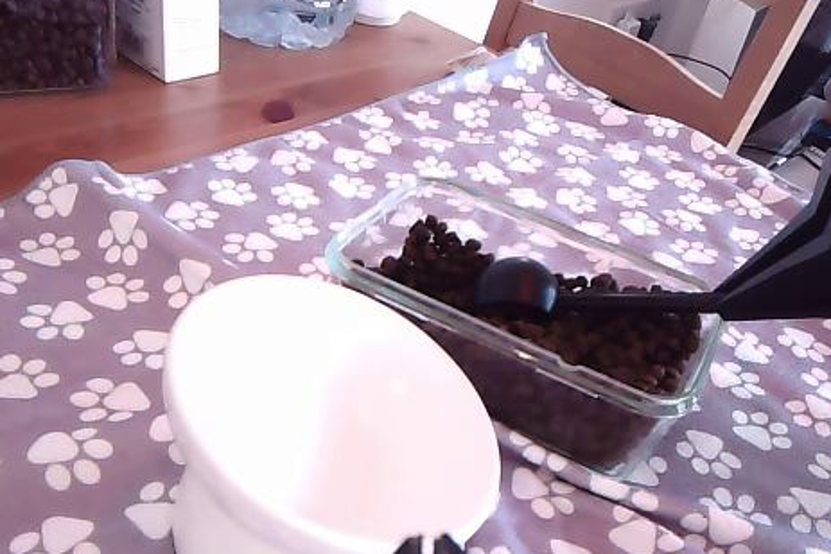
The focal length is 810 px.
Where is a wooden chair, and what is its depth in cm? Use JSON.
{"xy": [625, 65], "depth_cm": 80.8}
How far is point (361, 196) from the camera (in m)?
0.558
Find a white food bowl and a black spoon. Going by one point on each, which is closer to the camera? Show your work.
White food bowl: pixel (316, 445), depth ~ 31.9 cm
Black spoon: pixel (519, 284), depth ~ 40.2 cm
Depths: 31.9 < 40.2
Closer to the camera: white food bowl
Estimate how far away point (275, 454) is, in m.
0.309
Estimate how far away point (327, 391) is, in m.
0.338
